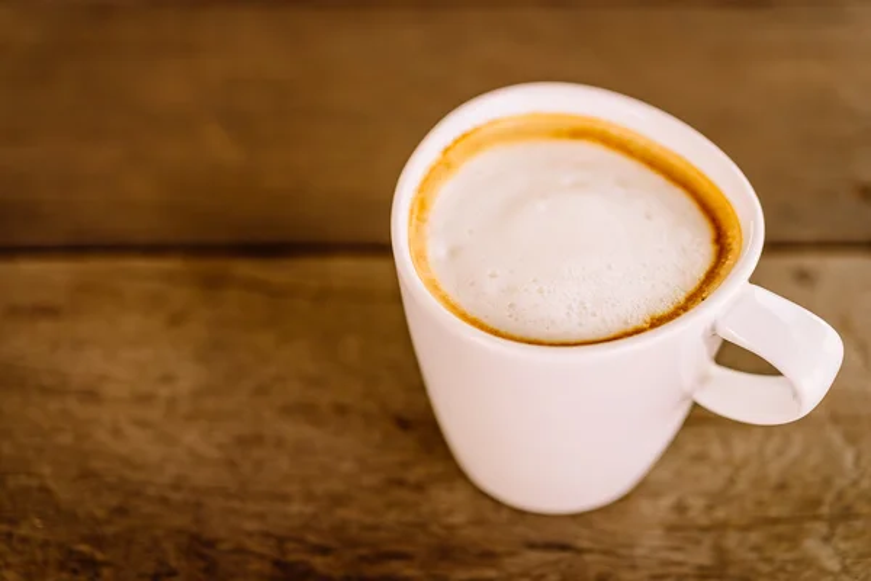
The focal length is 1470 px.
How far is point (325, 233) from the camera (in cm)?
44.9
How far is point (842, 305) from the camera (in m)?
0.419
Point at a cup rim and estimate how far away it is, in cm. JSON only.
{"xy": [579, 349], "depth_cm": 32.5}
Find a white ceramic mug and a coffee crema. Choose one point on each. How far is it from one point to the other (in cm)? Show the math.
White ceramic mug: at (601, 384), depth ≈ 33.1 cm
Coffee crema: at (569, 230), depth ≈ 35.9 cm
Offset in the image plane ≈ 3.6 cm
Depth offset = 35.9 − 33.1 = 2.8 cm
Total distance = √(offset in the image plane² + depth offset²) = √(3.6² + 2.8²) = 4.6 cm
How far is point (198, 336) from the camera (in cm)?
41.8
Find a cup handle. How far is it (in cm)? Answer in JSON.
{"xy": [781, 350], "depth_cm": 32.9}
